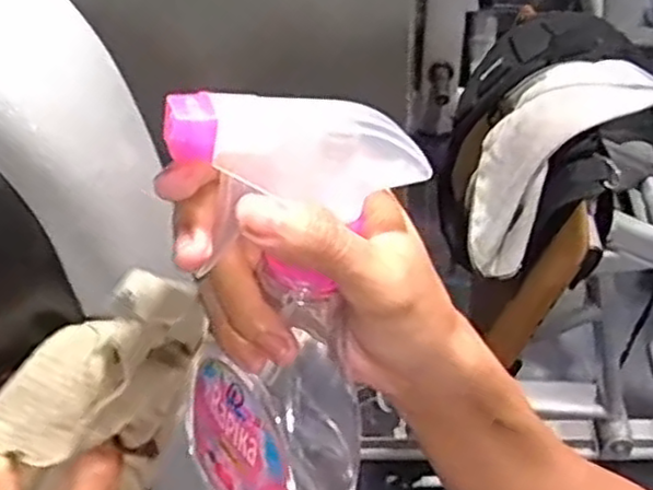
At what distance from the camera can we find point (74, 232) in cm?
27.8

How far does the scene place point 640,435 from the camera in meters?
1.554

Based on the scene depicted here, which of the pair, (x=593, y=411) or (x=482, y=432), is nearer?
(x=482, y=432)

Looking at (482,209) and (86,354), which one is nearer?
(86,354)

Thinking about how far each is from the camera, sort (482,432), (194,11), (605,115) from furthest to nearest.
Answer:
(194,11) > (605,115) > (482,432)

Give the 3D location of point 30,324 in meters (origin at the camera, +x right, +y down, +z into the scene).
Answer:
(-0.112, 0.030, 0.295)

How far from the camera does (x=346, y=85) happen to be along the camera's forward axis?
2.065 metres

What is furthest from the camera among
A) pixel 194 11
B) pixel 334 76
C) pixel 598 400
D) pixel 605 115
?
pixel 334 76

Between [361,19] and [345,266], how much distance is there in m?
1.752

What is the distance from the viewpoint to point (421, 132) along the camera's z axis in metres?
2.246

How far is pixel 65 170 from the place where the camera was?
26.9 centimetres

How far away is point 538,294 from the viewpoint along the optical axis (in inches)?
39.89

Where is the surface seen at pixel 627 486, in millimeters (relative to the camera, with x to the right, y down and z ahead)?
(159, 128, 395)

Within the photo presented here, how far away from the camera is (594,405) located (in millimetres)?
1501

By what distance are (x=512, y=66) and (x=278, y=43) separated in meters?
0.951

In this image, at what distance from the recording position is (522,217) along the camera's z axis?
3.068ft

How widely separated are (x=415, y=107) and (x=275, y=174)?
1971 millimetres

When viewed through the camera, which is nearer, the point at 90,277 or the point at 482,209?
the point at 90,277

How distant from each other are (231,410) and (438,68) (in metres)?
1.958

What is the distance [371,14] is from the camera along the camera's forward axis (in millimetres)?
1884

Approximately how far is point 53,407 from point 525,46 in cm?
94.4

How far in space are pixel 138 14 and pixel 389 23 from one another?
2.003ft

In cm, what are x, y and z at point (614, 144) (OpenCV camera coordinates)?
(47.1, -16.4, 122.6)
